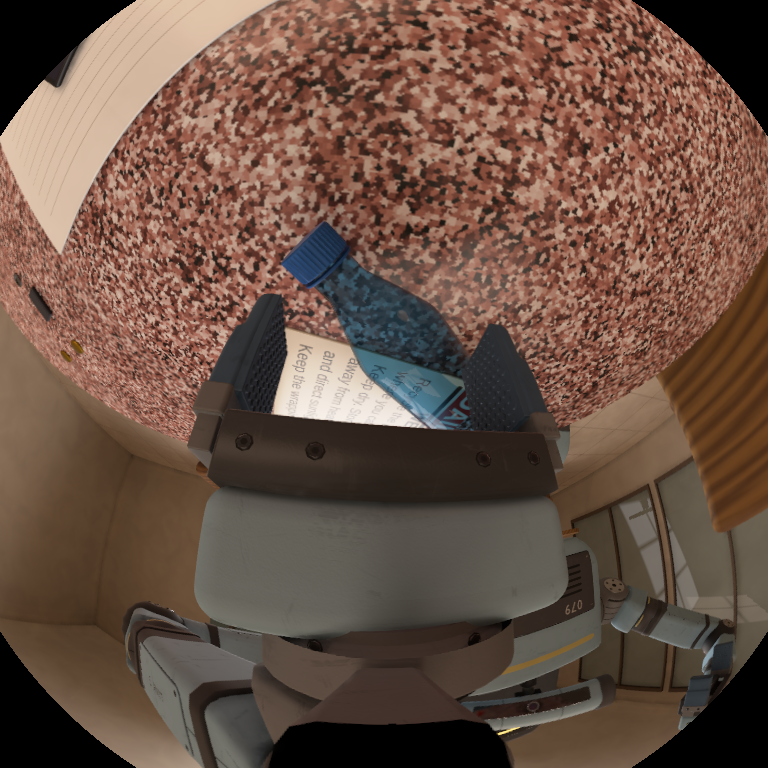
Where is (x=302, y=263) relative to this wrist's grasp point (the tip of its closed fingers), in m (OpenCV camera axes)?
(-0.041, -0.038, -0.004)

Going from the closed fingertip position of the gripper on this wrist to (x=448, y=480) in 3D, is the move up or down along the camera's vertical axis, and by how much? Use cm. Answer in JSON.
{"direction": "down", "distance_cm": 4.6}

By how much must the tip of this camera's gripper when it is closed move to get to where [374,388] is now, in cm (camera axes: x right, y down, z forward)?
(-0.9, 2.7, 14.6)

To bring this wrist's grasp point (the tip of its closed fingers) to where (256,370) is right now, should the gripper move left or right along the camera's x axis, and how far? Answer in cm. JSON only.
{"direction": "left", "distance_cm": 4.4}

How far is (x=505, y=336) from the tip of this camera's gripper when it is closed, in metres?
0.057

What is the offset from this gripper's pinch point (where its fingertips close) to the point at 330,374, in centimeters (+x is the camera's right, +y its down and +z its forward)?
(-5.1, 1.3, 13.1)

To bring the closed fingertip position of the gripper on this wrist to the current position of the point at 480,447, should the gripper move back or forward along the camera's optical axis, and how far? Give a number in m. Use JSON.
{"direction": "back", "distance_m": 0.059}

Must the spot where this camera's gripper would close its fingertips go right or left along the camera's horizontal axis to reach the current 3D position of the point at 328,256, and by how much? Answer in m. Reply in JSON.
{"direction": "left", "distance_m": 0.028}

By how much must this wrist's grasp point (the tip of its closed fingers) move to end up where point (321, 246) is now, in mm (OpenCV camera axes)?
(-31, -46, -7)

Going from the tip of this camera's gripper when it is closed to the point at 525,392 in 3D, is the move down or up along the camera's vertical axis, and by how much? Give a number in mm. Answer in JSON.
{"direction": "down", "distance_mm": 26}

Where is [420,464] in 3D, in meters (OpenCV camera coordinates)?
(0.009, 0.020, 0.065)

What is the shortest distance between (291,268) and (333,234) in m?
0.028

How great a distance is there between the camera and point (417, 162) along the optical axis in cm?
11.8

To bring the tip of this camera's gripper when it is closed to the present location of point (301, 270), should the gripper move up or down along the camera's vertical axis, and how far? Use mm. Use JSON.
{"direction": "up", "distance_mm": 36}

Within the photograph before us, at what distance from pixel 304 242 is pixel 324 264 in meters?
0.016

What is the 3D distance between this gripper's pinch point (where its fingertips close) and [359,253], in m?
0.076

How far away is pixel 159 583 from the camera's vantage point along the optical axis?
85.76 inches

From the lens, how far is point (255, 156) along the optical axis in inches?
4.35

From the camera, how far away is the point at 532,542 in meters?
0.054
